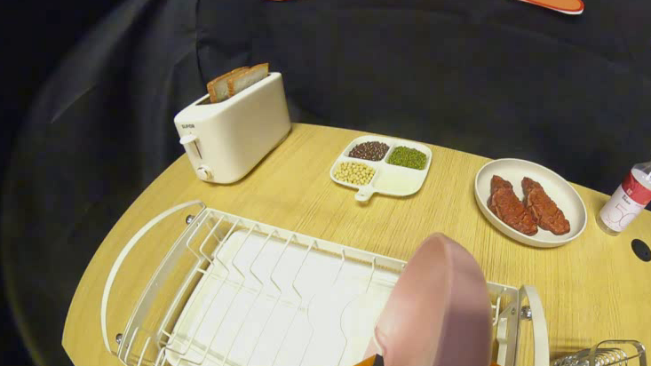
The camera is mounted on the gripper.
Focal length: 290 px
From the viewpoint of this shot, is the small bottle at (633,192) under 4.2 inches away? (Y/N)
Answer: N.
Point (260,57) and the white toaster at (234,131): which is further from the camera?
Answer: My answer is point (260,57).
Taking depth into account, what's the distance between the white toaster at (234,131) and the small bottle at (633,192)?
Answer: 24.8 inches or so.
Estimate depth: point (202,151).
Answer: It's roughly 17.6 inches from the lens.
